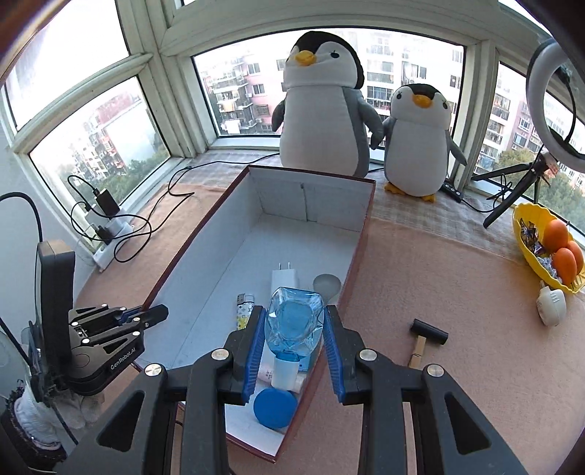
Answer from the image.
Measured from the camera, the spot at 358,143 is 35 cm away.
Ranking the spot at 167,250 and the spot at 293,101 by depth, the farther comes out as the spot at 167,250.
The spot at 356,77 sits 28 cm from the camera.
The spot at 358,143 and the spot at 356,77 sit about 12 cm from each other.
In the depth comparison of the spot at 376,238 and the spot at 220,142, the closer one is the spot at 376,238.
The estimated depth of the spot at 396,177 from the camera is 37 cm.
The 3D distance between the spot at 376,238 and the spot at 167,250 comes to 37 cm.
